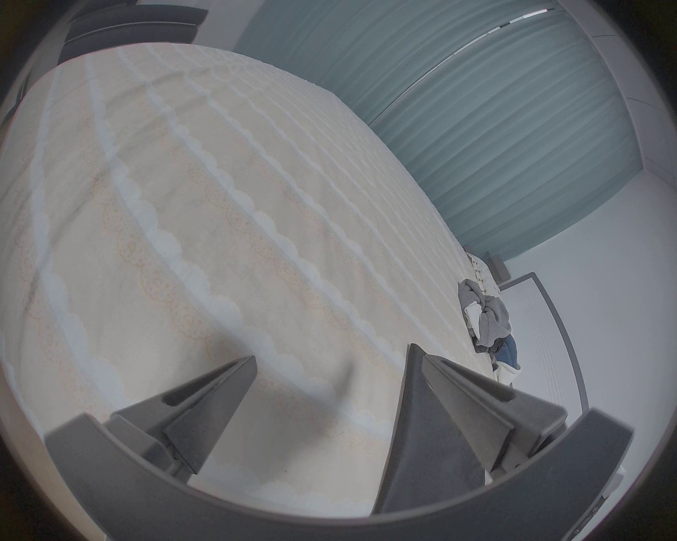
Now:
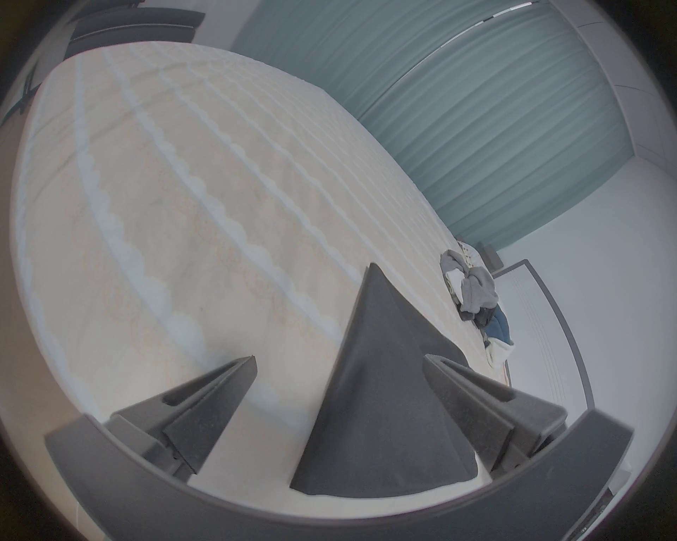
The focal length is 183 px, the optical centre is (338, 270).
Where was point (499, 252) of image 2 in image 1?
[507, 262]
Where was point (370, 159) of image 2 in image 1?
[391, 181]
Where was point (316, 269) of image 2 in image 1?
[372, 376]
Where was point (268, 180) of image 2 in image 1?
[311, 269]
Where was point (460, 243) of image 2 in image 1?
[470, 257]
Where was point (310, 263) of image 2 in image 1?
[367, 372]
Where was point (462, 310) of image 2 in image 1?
[478, 344]
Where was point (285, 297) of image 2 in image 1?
[352, 421]
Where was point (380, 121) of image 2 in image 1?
[391, 128]
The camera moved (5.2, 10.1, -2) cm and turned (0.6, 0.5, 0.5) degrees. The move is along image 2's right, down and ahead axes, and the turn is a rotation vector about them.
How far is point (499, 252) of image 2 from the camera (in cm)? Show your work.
Same point in image 1: (507, 262)
Lens distortion: too large to triangulate
Estimated depth ≈ 141.1 cm
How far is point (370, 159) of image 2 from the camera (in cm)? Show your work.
Same point in image 1: (391, 181)
Lens distortion: too large to triangulate
Estimated depth ≈ 55.6 cm
